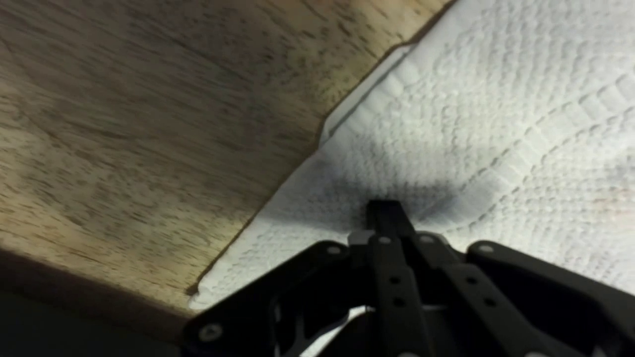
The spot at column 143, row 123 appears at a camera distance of 146 millimetres.
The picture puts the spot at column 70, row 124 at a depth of 146 millimetres.
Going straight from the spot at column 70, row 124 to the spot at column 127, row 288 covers 95 millimetres.
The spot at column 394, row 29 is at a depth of 129 millimetres.
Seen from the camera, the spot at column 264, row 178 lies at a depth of 161 millimetres.
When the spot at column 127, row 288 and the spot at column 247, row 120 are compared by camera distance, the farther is the spot at column 127, row 288.
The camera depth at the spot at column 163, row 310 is 206 millimetres.
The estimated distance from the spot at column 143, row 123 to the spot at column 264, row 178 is 54 millimetres.
